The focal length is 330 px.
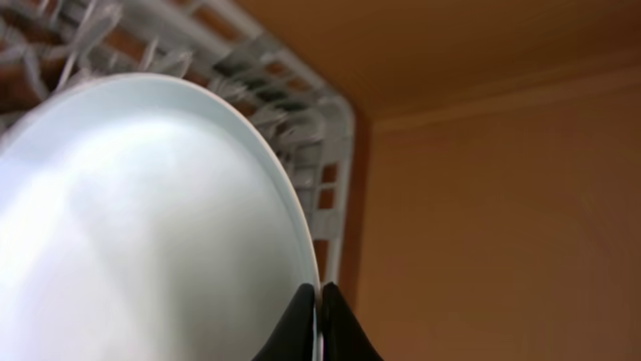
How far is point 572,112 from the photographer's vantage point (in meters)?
0.432

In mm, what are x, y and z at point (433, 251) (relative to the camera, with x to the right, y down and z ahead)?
(175, 107, 488)

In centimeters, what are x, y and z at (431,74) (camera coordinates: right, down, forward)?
(17.3, -15.9, 49.1)

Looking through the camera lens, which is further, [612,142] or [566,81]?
[566,81]

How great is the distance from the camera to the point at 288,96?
38.7cm

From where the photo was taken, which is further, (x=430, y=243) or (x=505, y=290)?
(x=430, y=243)

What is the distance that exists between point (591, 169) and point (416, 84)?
259mm

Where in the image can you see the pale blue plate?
[141,221]

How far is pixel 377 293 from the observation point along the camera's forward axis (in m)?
0.521

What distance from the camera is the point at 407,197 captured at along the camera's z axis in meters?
0.541

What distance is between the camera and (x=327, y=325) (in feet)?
0.229

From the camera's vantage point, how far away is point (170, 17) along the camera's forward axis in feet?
0.907

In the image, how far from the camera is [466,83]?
50.1cm

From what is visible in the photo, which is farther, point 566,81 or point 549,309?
point 566,81

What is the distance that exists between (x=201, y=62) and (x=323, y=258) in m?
0.245

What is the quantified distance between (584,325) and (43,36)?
581mm

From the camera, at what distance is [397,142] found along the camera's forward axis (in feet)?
1.915

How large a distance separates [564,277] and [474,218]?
0.124 meters
